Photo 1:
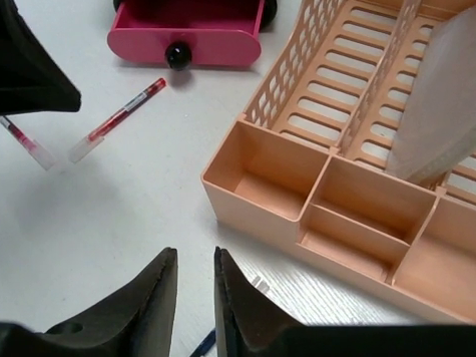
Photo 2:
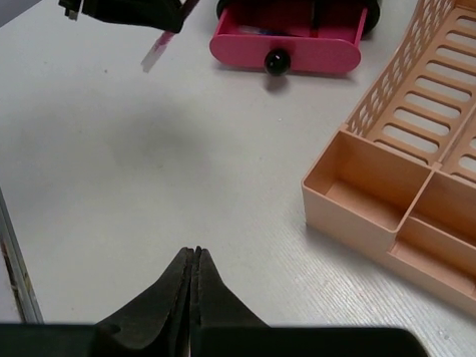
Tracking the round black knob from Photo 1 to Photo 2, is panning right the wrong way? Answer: No.
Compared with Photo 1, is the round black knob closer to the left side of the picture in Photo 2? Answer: No.
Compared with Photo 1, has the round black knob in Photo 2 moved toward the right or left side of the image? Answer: Right.
